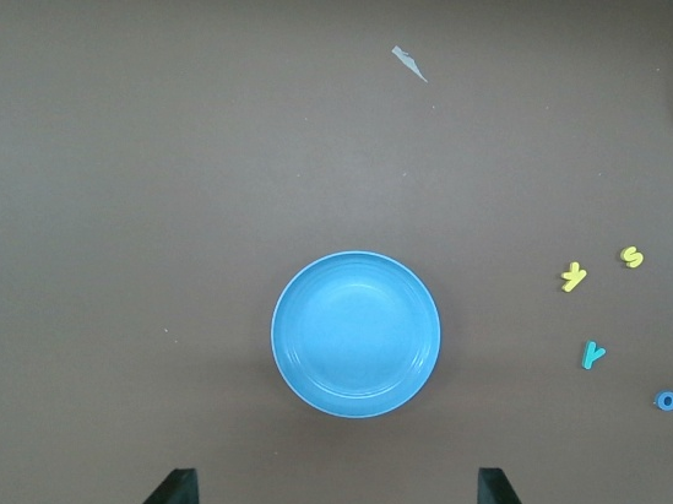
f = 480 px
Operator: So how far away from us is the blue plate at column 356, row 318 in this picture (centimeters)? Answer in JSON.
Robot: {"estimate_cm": 57.1}
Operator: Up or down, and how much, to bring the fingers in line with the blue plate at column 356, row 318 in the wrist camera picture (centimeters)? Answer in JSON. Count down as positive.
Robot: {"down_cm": -0.4}
